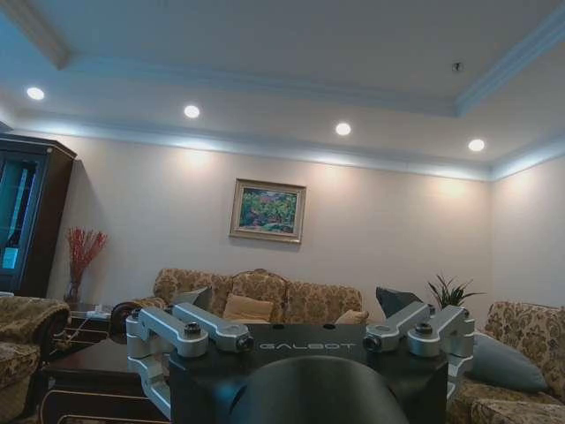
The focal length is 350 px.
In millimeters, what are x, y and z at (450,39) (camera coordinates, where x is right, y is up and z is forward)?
(1151, 1194, 2305)

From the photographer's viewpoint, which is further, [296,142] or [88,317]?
[296,142]

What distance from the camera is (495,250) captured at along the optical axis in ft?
12.953

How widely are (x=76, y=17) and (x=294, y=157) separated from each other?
7.837 feet

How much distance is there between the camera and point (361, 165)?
13.315 feet

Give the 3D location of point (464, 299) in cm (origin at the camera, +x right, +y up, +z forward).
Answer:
(207.0, -91.8, 385.4)

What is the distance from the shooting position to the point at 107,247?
369.8 centimetres

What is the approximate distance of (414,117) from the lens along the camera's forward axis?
325.0 cm

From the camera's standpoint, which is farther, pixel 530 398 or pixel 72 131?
pixel 72 131

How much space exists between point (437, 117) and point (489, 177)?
152.8 centimetres

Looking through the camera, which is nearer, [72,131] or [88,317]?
[88,317]

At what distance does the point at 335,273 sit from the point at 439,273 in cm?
119.9

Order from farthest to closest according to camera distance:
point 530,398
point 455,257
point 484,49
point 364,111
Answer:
1. point 455,257
2. point 364,111
3. point 484,49
4. point 530,398

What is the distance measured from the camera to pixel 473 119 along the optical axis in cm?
316.1

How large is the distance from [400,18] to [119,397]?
102.16 inches

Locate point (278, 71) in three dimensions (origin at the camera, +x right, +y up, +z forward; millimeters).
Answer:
(-6, 1212, 2892)

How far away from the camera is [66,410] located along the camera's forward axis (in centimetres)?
146.7

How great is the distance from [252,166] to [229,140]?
1.336 ft

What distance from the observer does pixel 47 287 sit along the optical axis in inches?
141.00

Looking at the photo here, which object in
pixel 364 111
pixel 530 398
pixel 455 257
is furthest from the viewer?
pixel 455 257

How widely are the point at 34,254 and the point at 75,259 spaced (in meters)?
0.354

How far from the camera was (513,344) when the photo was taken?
2.325 metres

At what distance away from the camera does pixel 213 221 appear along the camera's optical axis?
12.583ft
